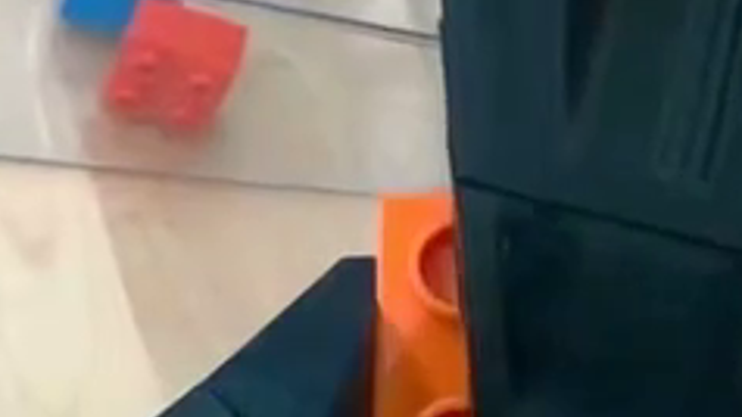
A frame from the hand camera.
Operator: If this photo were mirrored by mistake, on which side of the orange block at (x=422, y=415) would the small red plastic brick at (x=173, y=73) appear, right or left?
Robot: right
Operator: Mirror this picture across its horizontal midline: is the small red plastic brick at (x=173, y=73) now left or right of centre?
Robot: left
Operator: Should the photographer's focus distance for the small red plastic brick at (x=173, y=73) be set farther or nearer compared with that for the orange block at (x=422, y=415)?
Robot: farther
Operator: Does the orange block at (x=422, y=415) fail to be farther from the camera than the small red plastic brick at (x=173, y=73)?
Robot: yes
